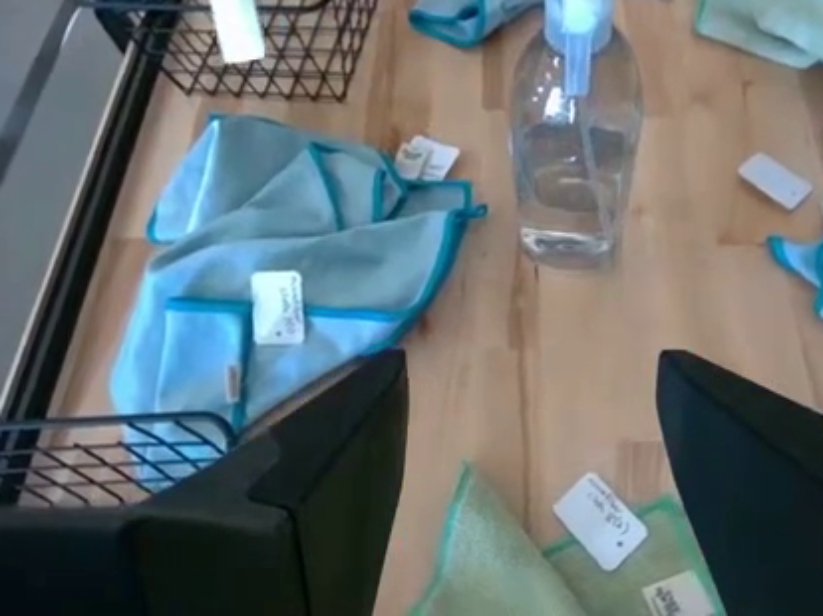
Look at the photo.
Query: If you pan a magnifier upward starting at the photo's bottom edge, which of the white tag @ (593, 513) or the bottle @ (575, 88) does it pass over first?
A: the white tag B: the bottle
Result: A: the white tag
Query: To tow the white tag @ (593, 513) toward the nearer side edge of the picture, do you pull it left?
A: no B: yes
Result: A: no
